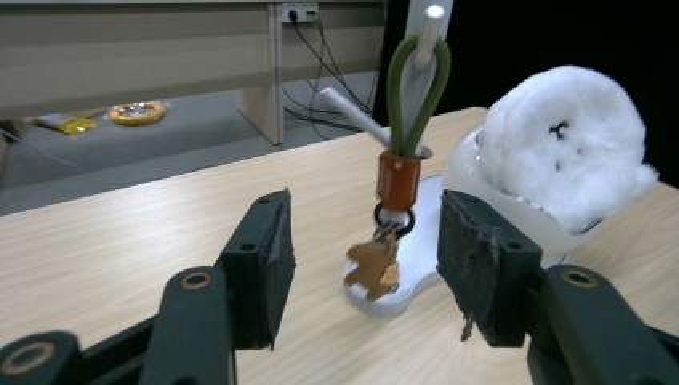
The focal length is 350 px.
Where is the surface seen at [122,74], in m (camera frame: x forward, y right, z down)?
(1.290, -0.811, -0.442)

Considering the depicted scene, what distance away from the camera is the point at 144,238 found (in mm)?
325

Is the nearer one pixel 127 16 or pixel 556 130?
pixel 556 130

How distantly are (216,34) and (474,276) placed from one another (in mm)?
1553

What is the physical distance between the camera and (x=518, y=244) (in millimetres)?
74

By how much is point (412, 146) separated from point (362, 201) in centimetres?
19.9

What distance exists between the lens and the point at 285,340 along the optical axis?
25.0cm

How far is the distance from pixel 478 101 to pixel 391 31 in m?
0.43

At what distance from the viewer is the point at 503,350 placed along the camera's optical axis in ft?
0.84

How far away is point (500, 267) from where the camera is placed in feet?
0.24

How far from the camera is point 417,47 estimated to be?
6.48 inches

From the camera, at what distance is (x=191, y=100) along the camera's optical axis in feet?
7.47

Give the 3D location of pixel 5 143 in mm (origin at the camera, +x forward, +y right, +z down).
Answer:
(1675, -1619, -238)

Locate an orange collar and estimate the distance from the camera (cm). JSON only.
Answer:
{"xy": [399, 180], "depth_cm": 20.8}

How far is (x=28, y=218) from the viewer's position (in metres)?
0.34

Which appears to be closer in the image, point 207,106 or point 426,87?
point 426,87

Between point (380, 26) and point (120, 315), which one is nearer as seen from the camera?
point (120, 315)

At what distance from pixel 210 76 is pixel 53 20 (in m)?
0.52
